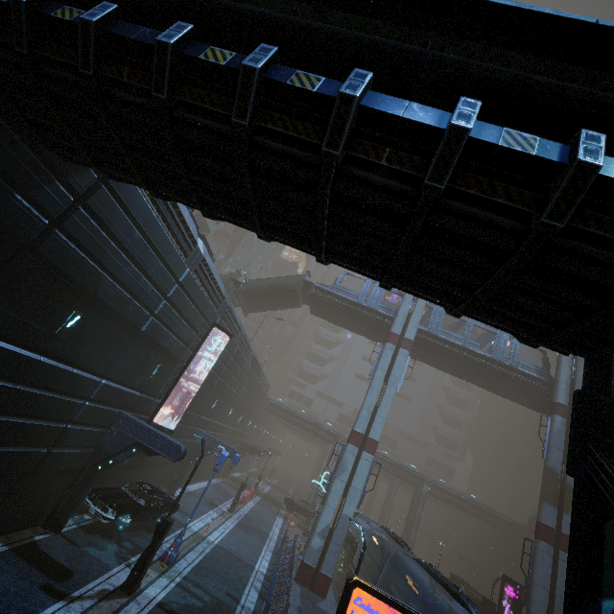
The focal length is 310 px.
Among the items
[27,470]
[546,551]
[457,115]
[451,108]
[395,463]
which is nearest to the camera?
[457,115]

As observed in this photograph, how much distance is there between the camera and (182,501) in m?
23.8

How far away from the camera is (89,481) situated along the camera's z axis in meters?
13.3

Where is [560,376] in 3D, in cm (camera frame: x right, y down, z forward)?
(2130, 584, 2577)

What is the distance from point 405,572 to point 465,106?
20.4 m

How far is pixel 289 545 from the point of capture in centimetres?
2441

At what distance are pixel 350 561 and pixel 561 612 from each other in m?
13.3

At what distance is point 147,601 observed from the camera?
11.5 metres

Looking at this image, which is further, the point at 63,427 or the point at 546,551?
the point at 546,551

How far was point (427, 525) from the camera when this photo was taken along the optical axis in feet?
224

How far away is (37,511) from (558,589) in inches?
1172

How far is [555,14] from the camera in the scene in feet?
10.9

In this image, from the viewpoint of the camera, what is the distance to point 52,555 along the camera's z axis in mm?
11242

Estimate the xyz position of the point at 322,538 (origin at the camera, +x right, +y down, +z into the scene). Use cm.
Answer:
(107, 1573, 2084)

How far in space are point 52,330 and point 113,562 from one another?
10.2 meters

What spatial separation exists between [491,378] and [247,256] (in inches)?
1732

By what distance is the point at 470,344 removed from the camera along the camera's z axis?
28.2 metres

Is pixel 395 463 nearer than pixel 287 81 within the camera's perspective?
No

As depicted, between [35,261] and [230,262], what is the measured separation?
164 feet

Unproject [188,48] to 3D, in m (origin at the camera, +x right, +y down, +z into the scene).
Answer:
(-1.64, -3.58, 4.25)

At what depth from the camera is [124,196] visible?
393 inches

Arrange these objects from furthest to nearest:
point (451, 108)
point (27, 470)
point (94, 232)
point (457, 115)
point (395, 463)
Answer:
point (395, 463), point (27, 470), point (94, 232), point (451, 108), point (457, 115)

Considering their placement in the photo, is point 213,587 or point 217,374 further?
point 217,374
